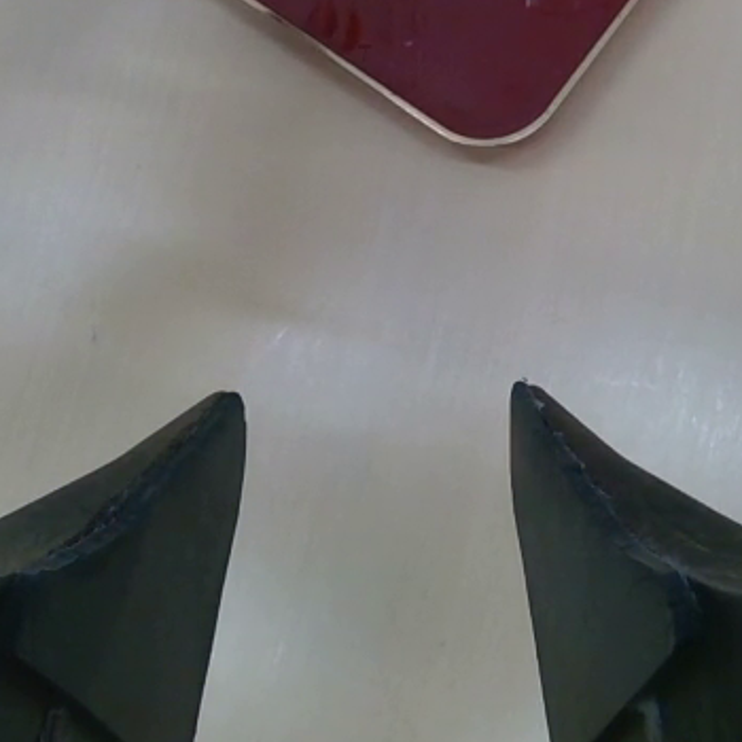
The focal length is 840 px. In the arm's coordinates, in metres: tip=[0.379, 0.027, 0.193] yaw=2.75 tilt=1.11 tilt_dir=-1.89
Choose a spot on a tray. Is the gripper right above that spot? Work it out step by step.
Tray: at (444, 20)
Spot straight below the gripper: (464, 453)
Error right in the picture ≈ -0.001 m
Error up in the picture ≈ 0.168 m
Picture right, in the arm's axes = (cos(yaw), sin(yaw)) = (cos(2.75), sin(2.75)) = (-0.924, 0.382)
Picture up, in the arm's axes = (-sin(yaw), cos(yaw)) = (-0.382, -0.924)
Move = error right × picture right + error up × picture up = -0.001 × (-0.924, 0.382) + 0.168 × (-0.382, -0.924) = (-0.063, -0.156) m
Target = tip + move = (0.379, 0.027) + (-0.063, -0.156) = (0.316, -0.129) m
Length of the move = √((-0.063)² + (-0.156)²) = 0.168 m
Lined up (within 0.02 m)? 0.168 ≥ 0.02, so no
